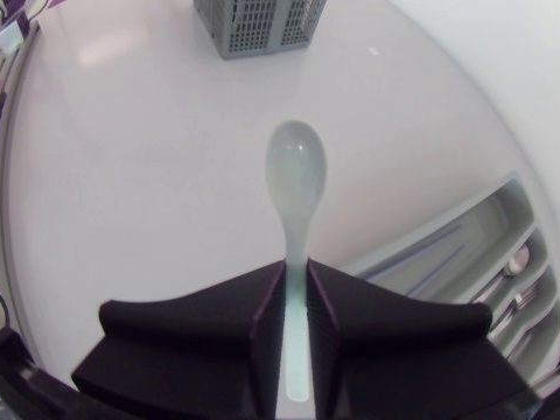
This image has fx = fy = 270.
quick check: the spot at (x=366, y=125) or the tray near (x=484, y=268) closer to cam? The tray near (x=484, y=268) is in front.
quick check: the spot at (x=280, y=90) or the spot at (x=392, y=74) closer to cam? The spot at (x=280, y=90) is in front.
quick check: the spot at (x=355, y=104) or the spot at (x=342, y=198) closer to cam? The spot at (x=342, y=198) is in front.
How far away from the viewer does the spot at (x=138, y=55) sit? It's 30.2 cm away.
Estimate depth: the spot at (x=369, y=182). It's roughly 28.7 cm from the lens.
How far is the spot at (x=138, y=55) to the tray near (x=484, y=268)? The distance is about 53.8 cm.
